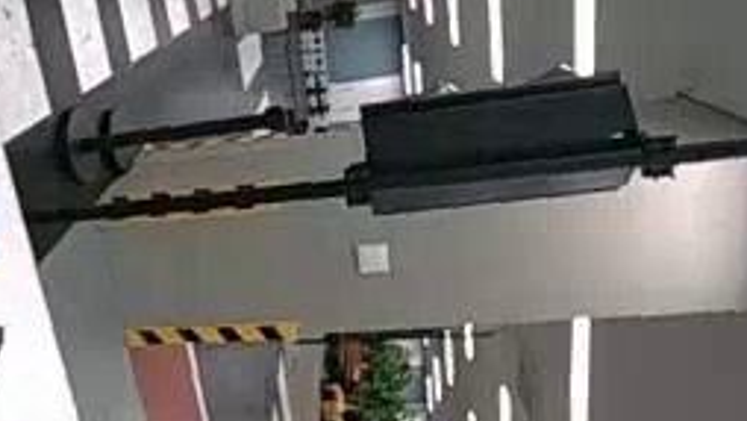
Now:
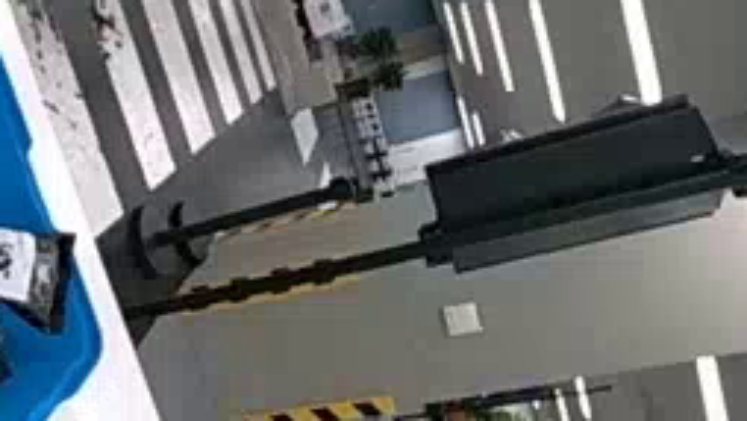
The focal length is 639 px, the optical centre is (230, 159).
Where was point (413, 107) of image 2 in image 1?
[360, 47]
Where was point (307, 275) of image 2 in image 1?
[228, 199]
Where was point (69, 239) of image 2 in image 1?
out of view
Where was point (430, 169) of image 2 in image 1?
[366, 110]
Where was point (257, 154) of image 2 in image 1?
[198, 72]
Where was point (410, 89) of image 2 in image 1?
[360, 29]
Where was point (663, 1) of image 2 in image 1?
out of view
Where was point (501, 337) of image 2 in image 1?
[407, 279]
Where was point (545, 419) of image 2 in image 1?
[431, 355]
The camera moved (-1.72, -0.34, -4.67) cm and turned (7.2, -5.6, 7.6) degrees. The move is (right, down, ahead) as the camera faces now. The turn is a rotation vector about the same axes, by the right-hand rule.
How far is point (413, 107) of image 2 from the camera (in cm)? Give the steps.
Match in image 1: (360, 47)
Lens distortion: small
With the camera's turn undone = (360, 47) rotated by (-7.2, 5.6, -7.6) degrees = (413, 106)
Disparity in y = 106 - 107 = -1 px, too small to triangulate
Estimated depth ≈ 1247.1 cm
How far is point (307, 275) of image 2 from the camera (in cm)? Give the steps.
Match in image 1: (228, 199)
Lens distortion: small
With the camera's turn undone = (228, 199) rotated by (-7.2, 5.6, -7.6) degrees = (302, 277)
Disparity in x = 302 - 307 = -5 px, too small to triangulate
Estimated depth ≈ 185.3 cm
